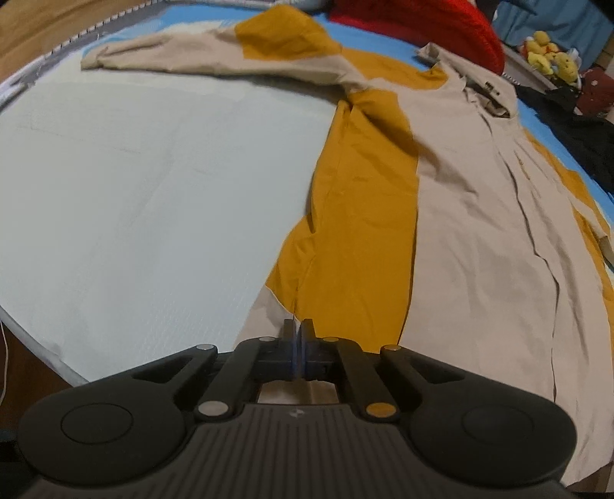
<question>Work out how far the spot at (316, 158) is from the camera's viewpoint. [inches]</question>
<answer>11</answer>
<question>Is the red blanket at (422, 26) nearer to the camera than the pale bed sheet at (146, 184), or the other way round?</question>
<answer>pale bed sheet</answer>
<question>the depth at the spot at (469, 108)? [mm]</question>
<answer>409</answer>
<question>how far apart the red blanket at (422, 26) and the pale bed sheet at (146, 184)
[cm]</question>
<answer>87</answer>
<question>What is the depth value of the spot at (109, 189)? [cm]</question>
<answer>24</answer>
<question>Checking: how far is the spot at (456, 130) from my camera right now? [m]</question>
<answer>0.35</answer>
